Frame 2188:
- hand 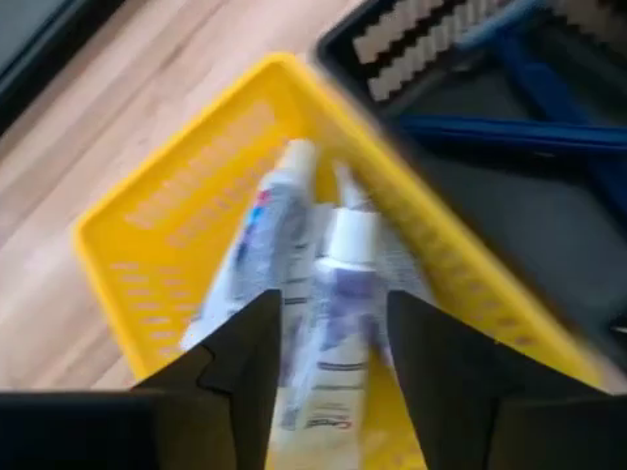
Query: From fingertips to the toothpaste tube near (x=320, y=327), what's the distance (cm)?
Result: 4.0 cm in a straight line.
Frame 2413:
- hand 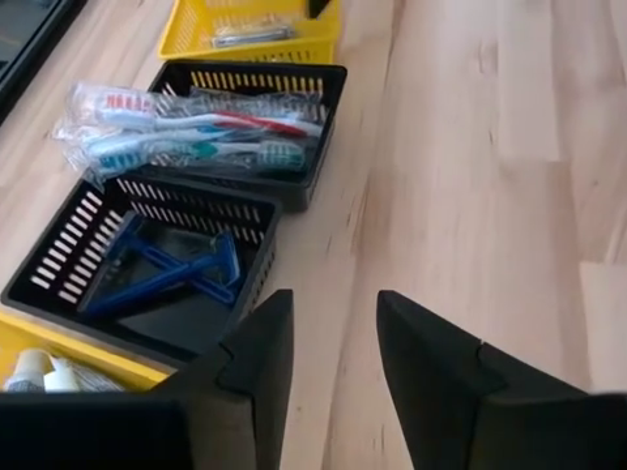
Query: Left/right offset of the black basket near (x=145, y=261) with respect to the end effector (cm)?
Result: It's 12.6 cm left.
